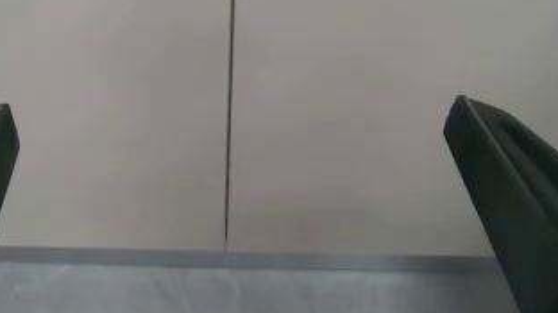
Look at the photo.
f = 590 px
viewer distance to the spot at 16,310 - 31.5in.
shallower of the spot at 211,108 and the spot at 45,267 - The spot at 211,108.
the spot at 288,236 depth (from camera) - 29.6in.
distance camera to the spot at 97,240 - 28.8in.
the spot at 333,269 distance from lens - 35.4in.
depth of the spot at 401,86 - 22.9in.
